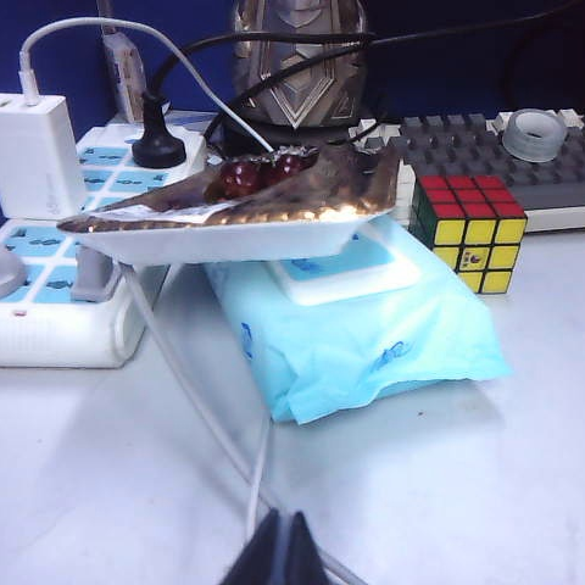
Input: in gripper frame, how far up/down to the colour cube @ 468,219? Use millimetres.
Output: For the arm to point straight at the colour cube @ 468,219, its up/down shift in the gripper's frame is 37 millimeters down.
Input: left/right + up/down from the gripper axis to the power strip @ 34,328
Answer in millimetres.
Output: The alignment correction needed for the power strip @ 34,328 in the gripper frame is 140 millimeters left and 66 millimeters down.
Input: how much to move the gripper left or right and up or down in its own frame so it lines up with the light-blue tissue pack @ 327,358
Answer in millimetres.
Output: The gripper should go 2 millimeters right and 65 millimeters down.
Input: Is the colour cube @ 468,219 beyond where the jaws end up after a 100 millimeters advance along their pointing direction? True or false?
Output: True
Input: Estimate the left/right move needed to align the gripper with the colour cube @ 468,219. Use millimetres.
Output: Looks like 81 millimeters right.
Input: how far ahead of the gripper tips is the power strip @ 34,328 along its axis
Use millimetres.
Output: Roughly 162 millimeters ahead of the tips.
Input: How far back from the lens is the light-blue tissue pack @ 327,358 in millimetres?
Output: The depth is 246 millimeters.
